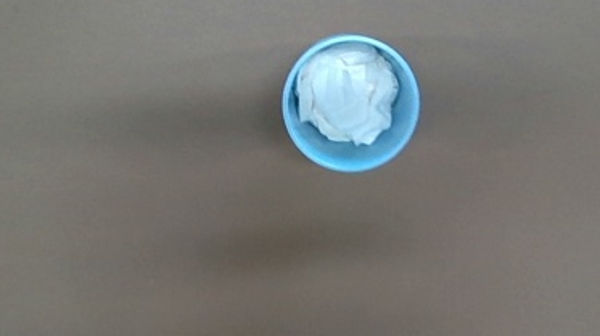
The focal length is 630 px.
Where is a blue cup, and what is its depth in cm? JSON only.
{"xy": [340, 156], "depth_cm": 39.7}
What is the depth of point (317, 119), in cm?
41.4
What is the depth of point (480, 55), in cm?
45.3
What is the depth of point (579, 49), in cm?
45.4
